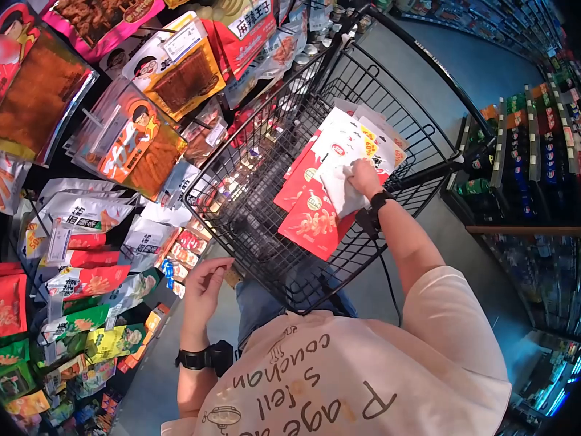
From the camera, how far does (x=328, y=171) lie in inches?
22.54

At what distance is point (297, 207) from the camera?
59.1cm

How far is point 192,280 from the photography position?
1.029 feet

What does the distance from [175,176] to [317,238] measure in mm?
468

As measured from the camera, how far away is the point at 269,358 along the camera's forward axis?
252 mm

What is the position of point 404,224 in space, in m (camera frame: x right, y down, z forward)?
(0.191, 0.012, 0.340)

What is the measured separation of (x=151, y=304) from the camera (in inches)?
40.67

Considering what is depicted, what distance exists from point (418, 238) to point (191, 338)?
0.386 meters

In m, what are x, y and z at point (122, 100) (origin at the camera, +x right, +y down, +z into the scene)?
(-0.294, -0.203, 0.267)

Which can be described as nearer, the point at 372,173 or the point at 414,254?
the point at 414,254

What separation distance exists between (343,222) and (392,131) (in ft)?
0.945

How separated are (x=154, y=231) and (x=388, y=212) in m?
0.729

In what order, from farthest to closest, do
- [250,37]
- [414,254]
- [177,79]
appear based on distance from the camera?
[250,37]
[177,79]
[414,254]

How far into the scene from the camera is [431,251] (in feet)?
0.937

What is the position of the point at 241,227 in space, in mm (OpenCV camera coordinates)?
(-266, 52, 1185)

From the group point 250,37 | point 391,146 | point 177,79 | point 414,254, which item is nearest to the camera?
point 414,254

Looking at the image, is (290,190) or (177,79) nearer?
(177,79)

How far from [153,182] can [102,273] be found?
26.3cm

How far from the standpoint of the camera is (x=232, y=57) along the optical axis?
41.0cm

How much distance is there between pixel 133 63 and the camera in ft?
0.774

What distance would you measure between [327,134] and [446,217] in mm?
1446

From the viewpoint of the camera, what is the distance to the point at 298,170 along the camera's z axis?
584 mm
